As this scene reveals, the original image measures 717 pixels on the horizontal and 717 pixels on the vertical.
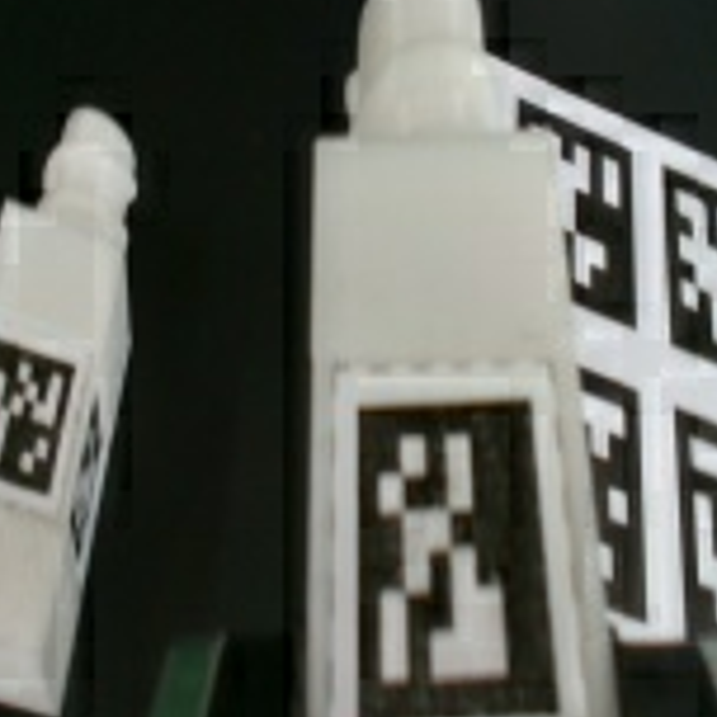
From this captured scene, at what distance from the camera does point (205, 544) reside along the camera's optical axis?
8.51 inches

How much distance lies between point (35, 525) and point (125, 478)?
38 mm

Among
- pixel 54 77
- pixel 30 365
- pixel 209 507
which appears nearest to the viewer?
pixel 30 365

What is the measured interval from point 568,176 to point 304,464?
0.124 meters

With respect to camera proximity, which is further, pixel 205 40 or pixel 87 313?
pixel 205 40

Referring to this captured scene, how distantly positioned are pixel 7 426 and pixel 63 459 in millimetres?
14

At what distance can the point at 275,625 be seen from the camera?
8.41 inches

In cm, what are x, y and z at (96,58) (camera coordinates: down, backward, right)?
(-5.7, -25.4, -8.8)

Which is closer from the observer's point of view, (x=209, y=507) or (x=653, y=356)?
(x=209, y=507)

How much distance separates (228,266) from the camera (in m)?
0.241

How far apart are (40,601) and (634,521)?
6.98 inches

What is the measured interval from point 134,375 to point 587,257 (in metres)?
0.159

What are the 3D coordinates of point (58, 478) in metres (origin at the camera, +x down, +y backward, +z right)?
(0.016, -0.184, -0.071)

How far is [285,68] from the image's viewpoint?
0.268 metres

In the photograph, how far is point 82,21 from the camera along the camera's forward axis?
25.7 centimetres

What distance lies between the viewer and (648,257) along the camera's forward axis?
27.7 cm

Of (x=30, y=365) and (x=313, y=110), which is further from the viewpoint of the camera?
(x=313, y=110)

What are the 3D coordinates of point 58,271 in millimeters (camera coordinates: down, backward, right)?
(-13, -198, -77)

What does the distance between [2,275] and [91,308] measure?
0.072 ft

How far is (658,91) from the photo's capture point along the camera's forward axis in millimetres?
303

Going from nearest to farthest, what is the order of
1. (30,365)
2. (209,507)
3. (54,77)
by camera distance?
(30,365), (209,507), (54,77)

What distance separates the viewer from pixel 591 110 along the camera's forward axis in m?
0.292

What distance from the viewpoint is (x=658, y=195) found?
0.287 meters
